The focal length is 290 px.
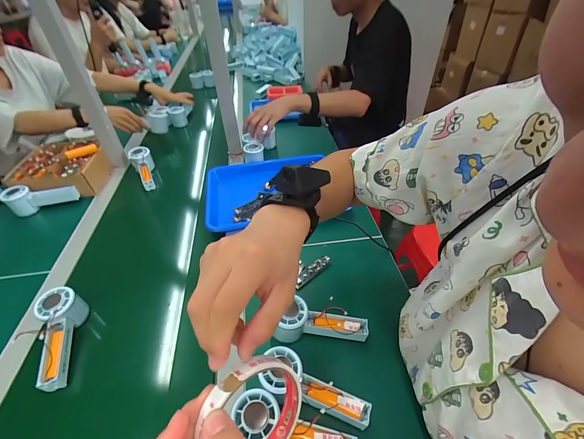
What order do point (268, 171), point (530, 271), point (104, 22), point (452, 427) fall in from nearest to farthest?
1. point (530, 271)
2. point (452, 427)
3. point (268, 171)
4. point (104, 22)

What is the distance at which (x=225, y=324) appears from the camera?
0.649 ft

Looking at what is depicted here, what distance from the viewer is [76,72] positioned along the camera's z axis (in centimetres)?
67.4

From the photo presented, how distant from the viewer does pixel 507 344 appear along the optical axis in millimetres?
225

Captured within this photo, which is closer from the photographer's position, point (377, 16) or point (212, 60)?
point (212, 60)

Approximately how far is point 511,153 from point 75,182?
2.831 ft

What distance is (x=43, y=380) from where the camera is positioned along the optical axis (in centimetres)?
41.1

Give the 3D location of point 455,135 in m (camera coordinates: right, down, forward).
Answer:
(0.162, -0.083, 0.287)

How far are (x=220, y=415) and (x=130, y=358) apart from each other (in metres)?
1.19

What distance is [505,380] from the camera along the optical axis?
9.47 inches

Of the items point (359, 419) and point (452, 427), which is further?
point (359, 419)

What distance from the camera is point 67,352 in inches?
17.66

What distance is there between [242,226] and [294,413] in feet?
1.44

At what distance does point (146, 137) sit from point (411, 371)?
0.97 meters

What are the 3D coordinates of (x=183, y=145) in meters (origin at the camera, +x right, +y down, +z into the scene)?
(-0.390, -0.265, 1.046)

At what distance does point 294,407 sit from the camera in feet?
0.80

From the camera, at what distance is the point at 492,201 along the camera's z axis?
0.857 feet

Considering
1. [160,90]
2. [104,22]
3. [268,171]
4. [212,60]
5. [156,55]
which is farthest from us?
[156,55]

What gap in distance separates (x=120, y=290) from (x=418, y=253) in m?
1.06

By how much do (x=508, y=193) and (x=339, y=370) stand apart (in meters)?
0.35

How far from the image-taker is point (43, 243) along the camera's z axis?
29.35 inches

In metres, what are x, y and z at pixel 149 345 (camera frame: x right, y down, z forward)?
(-0.569, 0.504, 1.163)

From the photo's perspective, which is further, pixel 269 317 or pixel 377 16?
pixel 377 16
